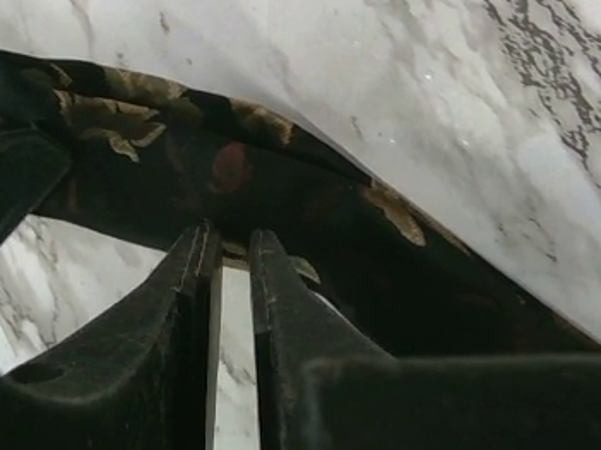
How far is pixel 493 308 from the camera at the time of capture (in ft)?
0.495

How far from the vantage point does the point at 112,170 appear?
14.9 cm

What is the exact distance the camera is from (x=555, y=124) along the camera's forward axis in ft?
0.454

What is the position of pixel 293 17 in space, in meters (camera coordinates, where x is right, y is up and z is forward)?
(-0.002, 0.053, 0.166)

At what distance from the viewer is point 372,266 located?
16.0 centimetres

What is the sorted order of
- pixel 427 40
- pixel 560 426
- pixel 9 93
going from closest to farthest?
pixel 560 426, pixel 9 93, pixel 427 40

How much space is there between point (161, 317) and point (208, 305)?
4.1 cm

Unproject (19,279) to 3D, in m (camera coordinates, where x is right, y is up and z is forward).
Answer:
(-0.115, -0.022, 0.270)

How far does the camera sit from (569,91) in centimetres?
13.5

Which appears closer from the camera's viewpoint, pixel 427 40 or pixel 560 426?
pixel 560 426

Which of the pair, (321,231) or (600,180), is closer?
(600,180)

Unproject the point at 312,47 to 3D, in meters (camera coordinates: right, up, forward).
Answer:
(0.003, 0.045, 0.166)

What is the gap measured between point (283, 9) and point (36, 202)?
7.7 cm

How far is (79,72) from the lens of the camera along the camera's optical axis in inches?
5.48

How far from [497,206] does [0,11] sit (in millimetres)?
192

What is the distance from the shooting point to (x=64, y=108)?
0.134 m

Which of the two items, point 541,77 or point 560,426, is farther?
point 541,77

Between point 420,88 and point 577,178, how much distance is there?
0.127 ft

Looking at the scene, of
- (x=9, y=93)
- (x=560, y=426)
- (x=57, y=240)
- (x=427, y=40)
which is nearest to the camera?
(x=560, y=426)

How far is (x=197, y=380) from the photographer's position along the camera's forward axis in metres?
0.118

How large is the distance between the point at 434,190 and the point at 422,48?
33mm

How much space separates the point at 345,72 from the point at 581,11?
0.180 feet

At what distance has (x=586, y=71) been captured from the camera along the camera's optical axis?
132 mm
